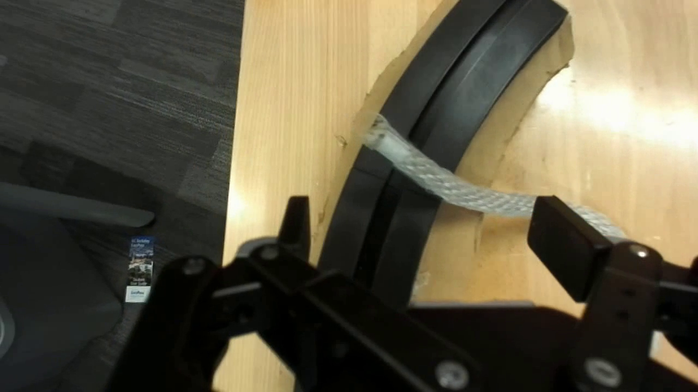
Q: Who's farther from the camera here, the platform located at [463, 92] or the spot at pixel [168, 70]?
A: the spot at pixel [168, 70]
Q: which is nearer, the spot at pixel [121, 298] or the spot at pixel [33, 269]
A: the spot at pixel [33, 269]
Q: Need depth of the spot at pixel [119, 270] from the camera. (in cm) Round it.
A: 150 cm
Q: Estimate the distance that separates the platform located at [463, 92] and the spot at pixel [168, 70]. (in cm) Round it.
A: 163 cm
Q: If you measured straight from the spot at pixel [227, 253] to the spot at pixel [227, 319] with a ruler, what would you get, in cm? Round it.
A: 27 cm
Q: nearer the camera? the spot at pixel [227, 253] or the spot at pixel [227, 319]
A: the spot at pixel [227, 319]
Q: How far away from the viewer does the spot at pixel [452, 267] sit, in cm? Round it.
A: 27 cm
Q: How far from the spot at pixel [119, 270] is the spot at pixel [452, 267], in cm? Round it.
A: 158 cm
